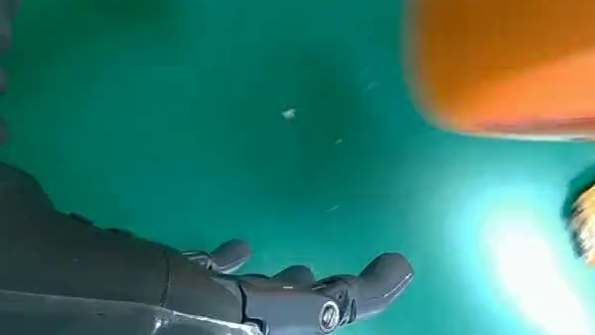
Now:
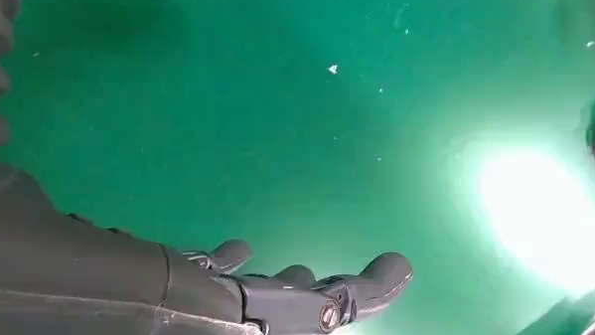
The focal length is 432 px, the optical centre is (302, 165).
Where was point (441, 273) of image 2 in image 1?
[396, 329]
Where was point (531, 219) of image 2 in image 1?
[498, 285]
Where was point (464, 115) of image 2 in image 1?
[432, 175]
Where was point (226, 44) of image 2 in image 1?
[180, 77]
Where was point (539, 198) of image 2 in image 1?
[508, 265]
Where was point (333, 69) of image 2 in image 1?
[293, 114]
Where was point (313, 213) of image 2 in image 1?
[261, 254]
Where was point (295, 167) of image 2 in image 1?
[245, 207]
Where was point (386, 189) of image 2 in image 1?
[343, 239]
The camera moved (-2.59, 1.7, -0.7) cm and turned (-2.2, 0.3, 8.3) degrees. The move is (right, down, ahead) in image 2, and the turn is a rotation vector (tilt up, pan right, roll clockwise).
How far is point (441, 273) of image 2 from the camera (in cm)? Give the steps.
Match in image 1: (396, 329)
Lens distortion: small
With the camera's turn undone = (396, 329) rotated by (2.2, -0.3, -8.3) degrees = (414, 295)
Shift in x = 414 - 441 = -27 px
Pixels from centre = 414 - 302 = 112 px
Depth = (focal length * move right - pixels from centre * move ahead) / shift = (432 * (-2.59) - 112 * (-0.7)) / (-27) = (-1118.88 - (-78.4)) / (-27) = -1040.48 / (-27) = 38.5 cm
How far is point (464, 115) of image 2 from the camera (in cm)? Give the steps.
Match in image 1: (432, 175)
Lens distortion: small
With the camera's turn undone = (432, 175) rotated by (2.2, -0.3, -8.3) degrees = (429, 140)
Shift in x = 429 - 464 = -35 px
Pixels from centre = 429 - 302 = 127 px
Depth = (focal length * move right - pixels from centre * move ahead) / shift = (432 * (-2.59) - 127 * (-0.7)) / (-35) = (-1118.88 - (-88.9)) / (-35) = -1029.98 / (-35) = 29.4 cm
